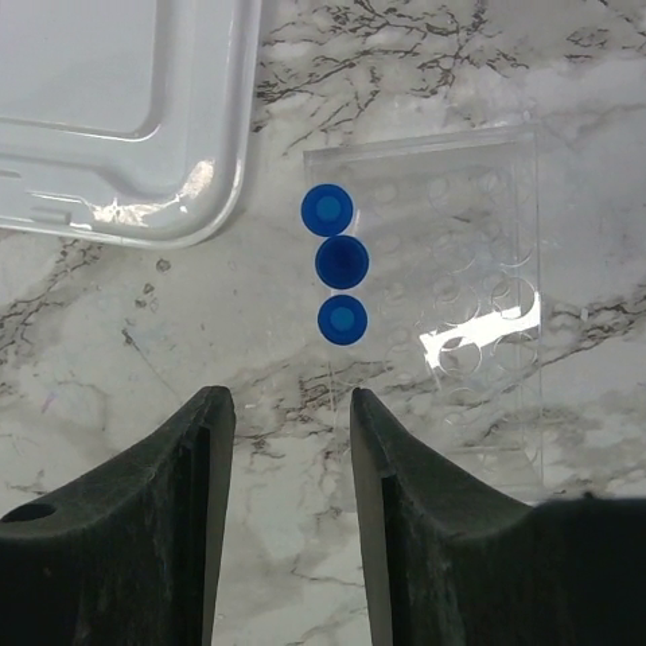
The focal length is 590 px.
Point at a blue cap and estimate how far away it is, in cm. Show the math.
Position in the image: (329, 205)
Edges: (300, 210), (353, 210)
Apparent span = 353 - 300 = 53 px
Real span ~ 1.3 cm
Depth = focal length * real span / apparent span = 590 * 1.3 / 53 = 14.5 cm
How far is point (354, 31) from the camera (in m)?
0.21
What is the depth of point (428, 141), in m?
0.22
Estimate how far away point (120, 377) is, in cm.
25.2
